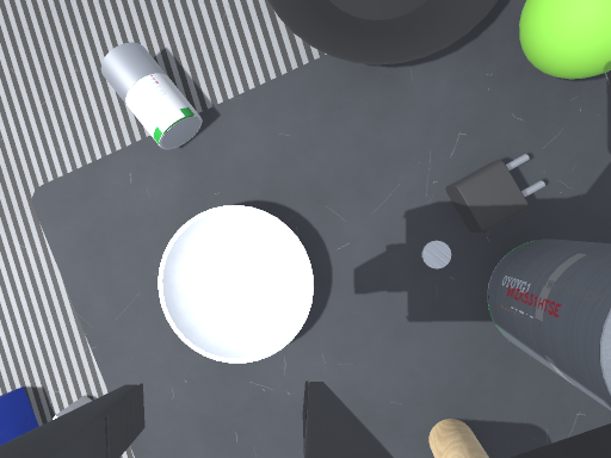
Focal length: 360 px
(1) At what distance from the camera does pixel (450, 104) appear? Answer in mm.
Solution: Approximately 239 millimeters
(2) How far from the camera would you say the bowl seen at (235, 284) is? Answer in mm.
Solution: Approximately 250 millimeters
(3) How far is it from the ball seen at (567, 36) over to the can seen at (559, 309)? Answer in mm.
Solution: Approximately 138 millimeters
